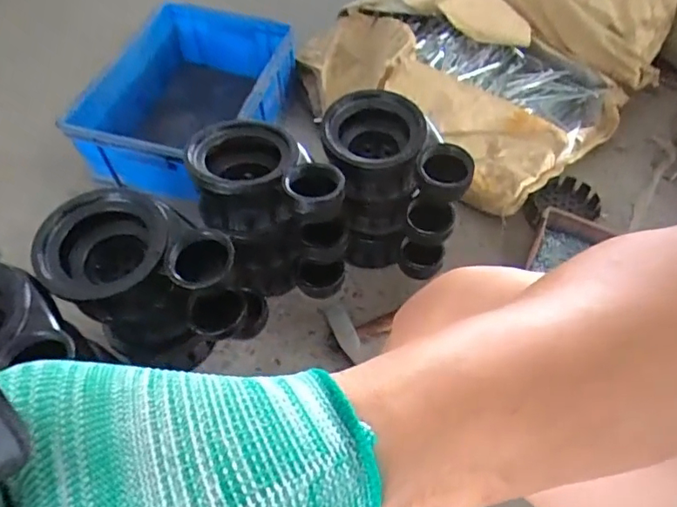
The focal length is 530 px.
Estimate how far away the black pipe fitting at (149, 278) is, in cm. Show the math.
Edge pixels: (83, 193), (244, 339)
Real size ≈ 28.4 cm
Size in the image = √((244 − 83)² + (339 − 193)²) = 217 px
Depth = focal length × real size ÷ size in the image = 530 × 28.4 ÷ 217 = 69.4 cm
